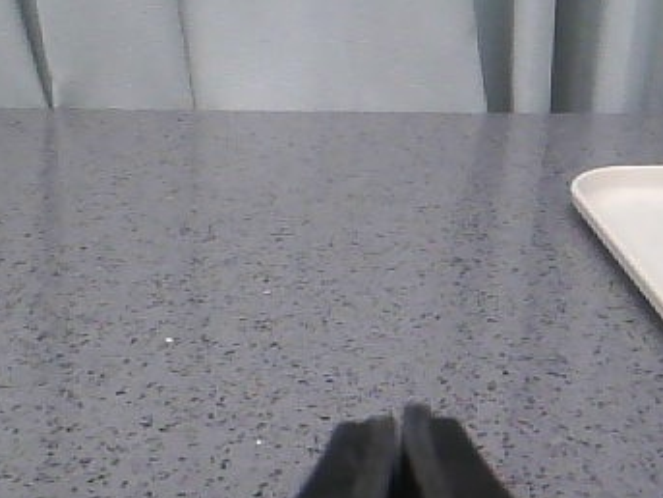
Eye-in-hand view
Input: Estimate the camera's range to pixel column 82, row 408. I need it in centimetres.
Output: 28.7 centimetres
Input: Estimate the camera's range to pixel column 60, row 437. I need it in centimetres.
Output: 27.3 centimetres
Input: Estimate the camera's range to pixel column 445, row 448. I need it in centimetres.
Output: 10.6 centimetres
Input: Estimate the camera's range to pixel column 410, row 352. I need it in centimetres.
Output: 31.5 centimetres
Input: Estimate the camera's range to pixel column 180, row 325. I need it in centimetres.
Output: 33.6 centimetres
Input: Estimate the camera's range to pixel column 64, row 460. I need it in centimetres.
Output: 26.2 centimetres
